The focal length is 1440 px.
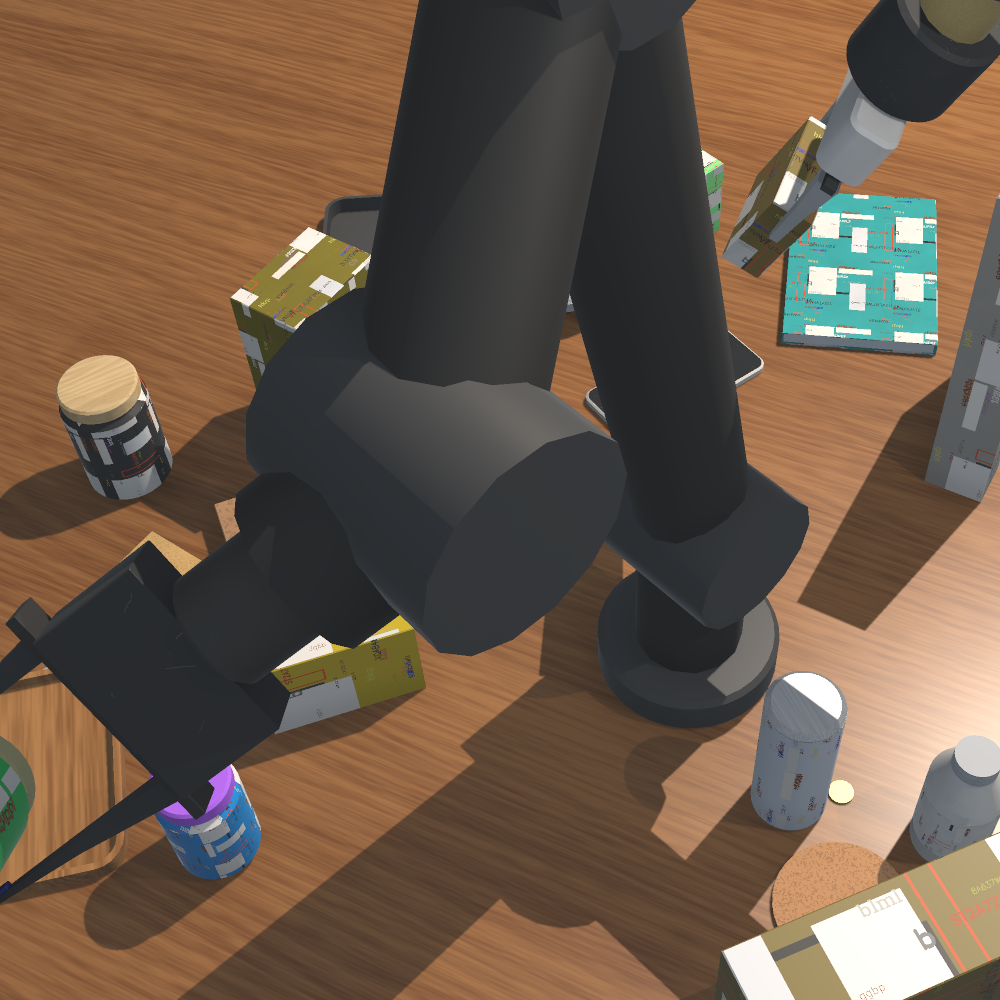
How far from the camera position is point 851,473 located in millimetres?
1215

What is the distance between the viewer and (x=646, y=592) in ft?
3.333

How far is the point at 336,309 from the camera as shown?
561 millimetres

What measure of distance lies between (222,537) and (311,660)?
0.222 m

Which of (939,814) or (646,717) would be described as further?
(646,717)

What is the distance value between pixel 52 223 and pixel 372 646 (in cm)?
69.8

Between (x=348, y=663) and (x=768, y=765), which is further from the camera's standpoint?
(x=348, y=663)

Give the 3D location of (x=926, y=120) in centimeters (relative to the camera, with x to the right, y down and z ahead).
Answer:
(25.2, -22.5, 85.5)

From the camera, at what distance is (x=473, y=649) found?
0.563 meters

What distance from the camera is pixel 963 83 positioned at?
2.708 feet

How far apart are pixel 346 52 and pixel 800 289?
0.633 meters

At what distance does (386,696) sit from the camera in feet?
3.616

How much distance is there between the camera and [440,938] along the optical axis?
0.985 meters

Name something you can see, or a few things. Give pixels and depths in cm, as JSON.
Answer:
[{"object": "coin", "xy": [841, 792], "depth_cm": 103.1}, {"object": "jar", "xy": [113, 427], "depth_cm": 117.5}]

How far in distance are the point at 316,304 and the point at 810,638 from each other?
1.523 feet

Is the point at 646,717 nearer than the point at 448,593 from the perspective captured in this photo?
No

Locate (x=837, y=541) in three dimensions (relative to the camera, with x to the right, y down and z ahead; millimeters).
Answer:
(274, 34, 1172)

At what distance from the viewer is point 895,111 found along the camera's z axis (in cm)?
84.5
